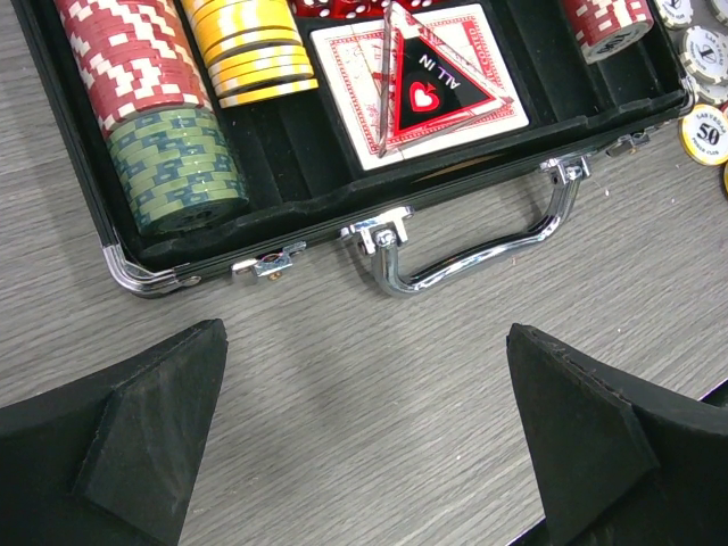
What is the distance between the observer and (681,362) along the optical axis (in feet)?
0.890

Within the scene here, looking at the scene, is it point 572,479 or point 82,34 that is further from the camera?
point 82,34

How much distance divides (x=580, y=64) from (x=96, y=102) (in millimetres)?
229

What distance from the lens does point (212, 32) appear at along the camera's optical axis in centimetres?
18.3

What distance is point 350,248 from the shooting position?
22.6cm

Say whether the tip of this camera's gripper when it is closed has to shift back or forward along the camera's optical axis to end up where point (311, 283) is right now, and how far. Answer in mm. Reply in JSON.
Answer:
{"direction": "forward", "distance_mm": 69}

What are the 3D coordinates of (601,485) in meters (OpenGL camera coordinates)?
(0.043, -0.039, -0.088)

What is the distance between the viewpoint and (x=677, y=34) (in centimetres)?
31.7

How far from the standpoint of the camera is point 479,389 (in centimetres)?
23.3

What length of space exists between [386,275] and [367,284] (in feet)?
0.059

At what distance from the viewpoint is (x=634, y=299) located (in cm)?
26.9

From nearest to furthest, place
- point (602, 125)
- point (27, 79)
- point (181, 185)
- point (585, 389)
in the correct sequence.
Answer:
1. point (585, 389)
2. point (181, 185)
3. point (27, 79)
4. point (602, 125)

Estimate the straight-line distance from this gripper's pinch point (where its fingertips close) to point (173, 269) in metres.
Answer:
0.071

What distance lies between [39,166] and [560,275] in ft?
0.801

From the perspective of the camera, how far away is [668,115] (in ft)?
0.824

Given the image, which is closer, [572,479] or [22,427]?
[22,427]

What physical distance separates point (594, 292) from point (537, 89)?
0.113m

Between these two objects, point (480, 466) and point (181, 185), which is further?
point (480, 466)

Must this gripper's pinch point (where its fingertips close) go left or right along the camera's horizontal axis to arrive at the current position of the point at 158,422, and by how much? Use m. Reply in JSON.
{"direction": "left", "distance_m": 0.043}

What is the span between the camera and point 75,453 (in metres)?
0.075

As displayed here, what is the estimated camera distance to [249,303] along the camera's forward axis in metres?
0.209

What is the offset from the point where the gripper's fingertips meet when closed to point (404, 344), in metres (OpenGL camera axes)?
(0.019, -0.014, -0.077)

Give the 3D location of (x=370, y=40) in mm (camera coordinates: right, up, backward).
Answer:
(3, 103, -217)

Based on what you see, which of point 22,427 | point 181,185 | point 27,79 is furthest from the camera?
point 27,79

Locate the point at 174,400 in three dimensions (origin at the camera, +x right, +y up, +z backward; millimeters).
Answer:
(-43, -29, -111)

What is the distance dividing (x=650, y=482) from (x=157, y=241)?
0.160m

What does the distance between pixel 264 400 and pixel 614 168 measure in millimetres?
232
